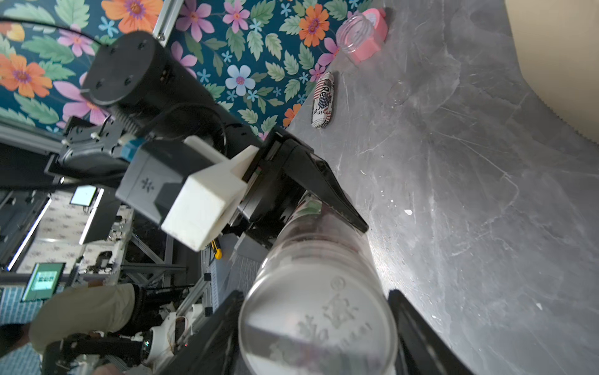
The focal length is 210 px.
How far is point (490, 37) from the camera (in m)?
0.351
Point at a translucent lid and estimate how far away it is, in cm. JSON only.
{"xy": [317, 324], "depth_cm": 7.6}
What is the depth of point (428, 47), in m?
0.427
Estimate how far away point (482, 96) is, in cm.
33.6
